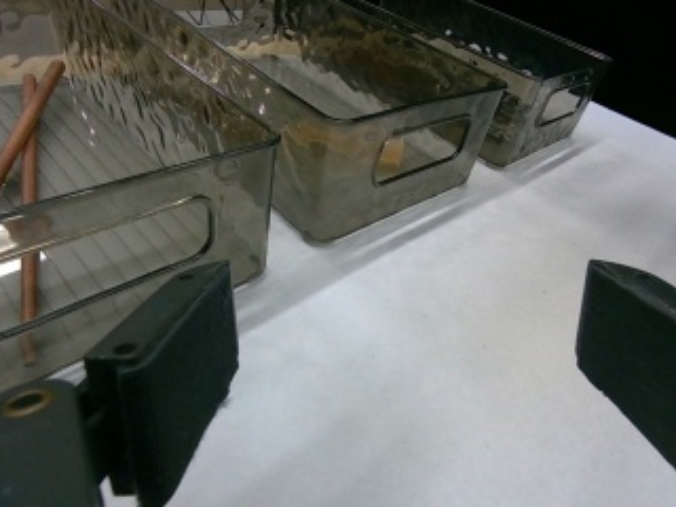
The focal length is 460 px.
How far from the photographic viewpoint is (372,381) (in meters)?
0.197

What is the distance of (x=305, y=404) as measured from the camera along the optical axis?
185 mm

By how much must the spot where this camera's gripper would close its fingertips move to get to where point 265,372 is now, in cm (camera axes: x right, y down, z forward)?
(-4.8, 4.2, 8.1)

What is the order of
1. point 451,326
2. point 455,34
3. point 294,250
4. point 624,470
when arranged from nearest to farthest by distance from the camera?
point 624,470 → point 451,326 → point 294,250 → point 455,34

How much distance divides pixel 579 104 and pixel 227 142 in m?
0.340

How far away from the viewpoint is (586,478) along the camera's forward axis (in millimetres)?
176

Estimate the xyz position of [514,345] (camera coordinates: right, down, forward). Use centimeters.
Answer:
(8.9, 4.6, 22.5)

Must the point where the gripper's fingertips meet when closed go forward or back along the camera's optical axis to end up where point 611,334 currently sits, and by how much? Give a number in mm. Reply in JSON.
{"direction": "back", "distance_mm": 29}

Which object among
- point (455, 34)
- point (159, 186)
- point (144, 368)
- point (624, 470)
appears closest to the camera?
point (144, 368)

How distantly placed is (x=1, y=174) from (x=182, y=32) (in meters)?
0.127

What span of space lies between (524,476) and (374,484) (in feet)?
0.198

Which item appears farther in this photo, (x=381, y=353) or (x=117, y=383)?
(x=381, y=353)

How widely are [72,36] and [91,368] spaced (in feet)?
1.105

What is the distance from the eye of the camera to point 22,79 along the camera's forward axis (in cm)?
34.2

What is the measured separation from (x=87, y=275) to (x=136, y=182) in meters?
0.086

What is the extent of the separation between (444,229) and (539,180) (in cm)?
12.9

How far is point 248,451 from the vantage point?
0.168m

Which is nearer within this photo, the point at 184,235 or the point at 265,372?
the point at 265,372

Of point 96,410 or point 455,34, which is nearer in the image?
point 96,410

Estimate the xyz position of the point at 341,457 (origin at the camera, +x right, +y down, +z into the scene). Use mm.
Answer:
(1, 76, 171)

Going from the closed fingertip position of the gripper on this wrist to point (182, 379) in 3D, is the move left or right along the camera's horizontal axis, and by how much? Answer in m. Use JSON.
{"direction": "left", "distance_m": 0.043}

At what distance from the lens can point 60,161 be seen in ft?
0.916

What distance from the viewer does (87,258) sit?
0.224m

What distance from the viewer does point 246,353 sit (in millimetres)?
199

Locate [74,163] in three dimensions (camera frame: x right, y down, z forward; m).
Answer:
(-0.153, -0.053, 0.279)

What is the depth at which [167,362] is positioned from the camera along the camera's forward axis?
7.0 cm

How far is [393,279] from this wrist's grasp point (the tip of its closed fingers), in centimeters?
13.6
